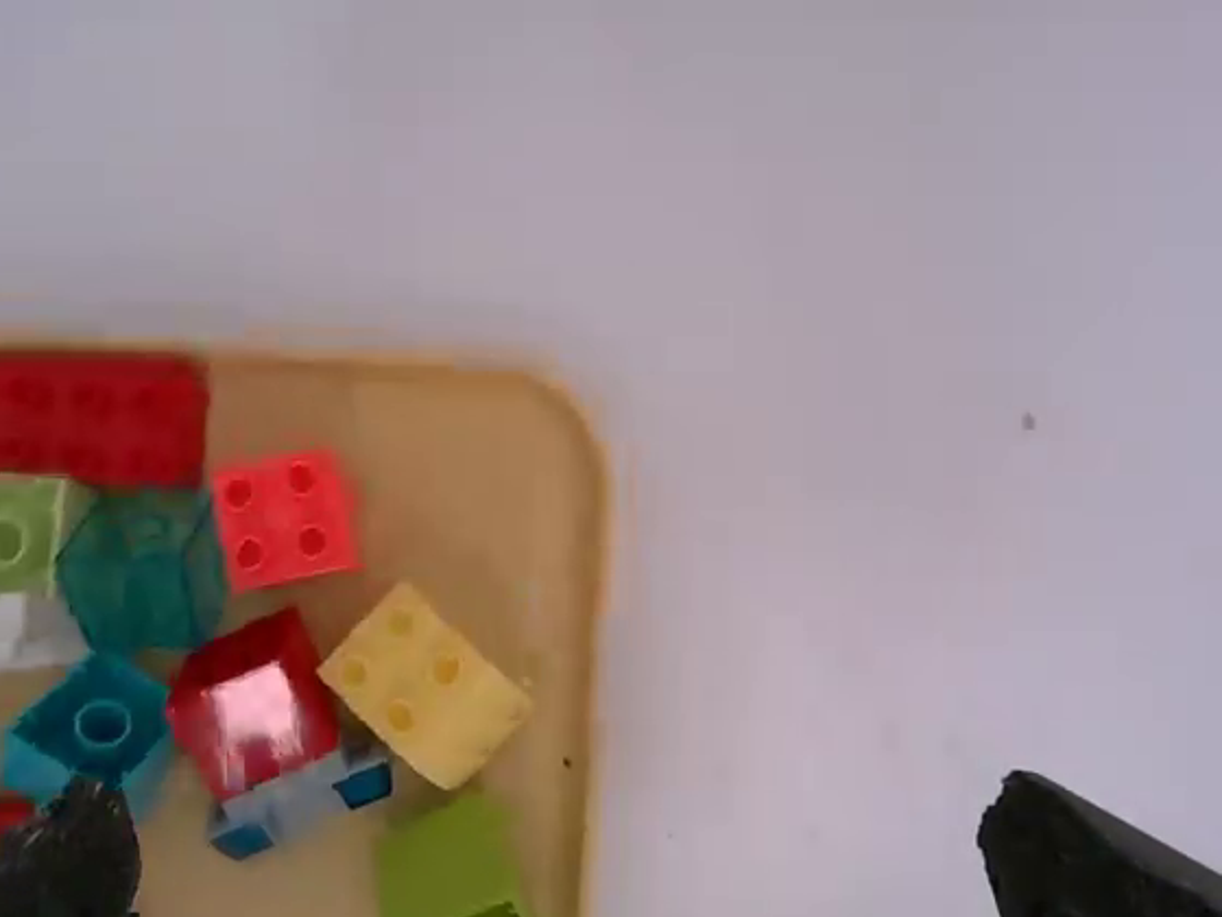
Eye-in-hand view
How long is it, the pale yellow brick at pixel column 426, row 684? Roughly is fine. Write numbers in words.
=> five centimetres
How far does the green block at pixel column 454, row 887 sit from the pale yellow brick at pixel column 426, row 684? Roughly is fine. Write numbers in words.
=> five centimetres
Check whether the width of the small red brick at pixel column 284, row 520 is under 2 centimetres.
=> no
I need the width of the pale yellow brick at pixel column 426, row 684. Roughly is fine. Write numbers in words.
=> three centimetres
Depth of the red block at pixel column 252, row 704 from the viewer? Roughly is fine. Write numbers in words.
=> twenty-one centimetres
